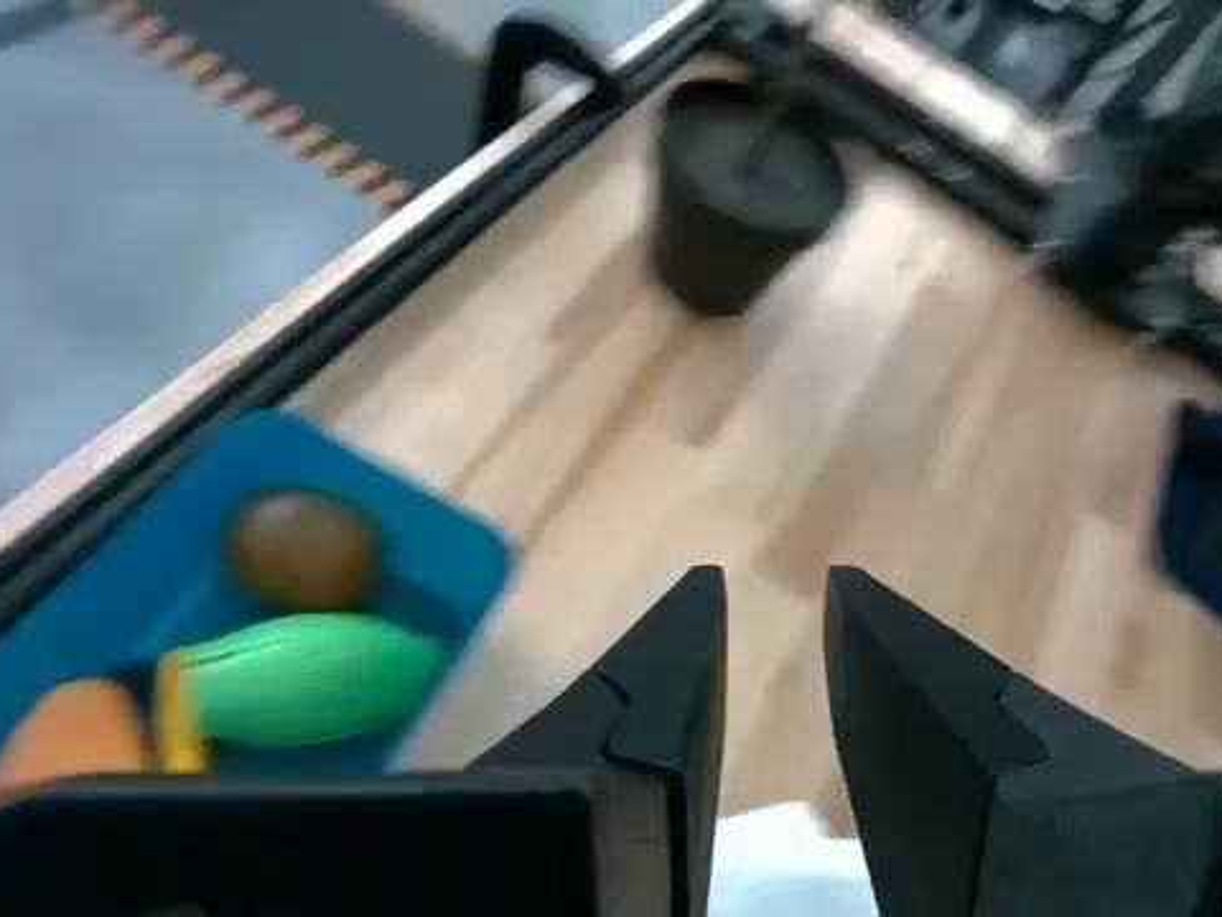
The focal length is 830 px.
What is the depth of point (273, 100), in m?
1.61
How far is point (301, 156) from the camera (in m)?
1.56
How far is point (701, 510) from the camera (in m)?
0.45
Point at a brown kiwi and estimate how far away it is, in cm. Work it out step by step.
Location: (304, 543)
Edges: (305, 492), (305, 610)
Span in pixels = 610 - 492 = 118 px
True span ≈ 4.7 cm
Depth = focal length * true span / span in pixels = 830 * 4.7 / 118 = 33.1 cm
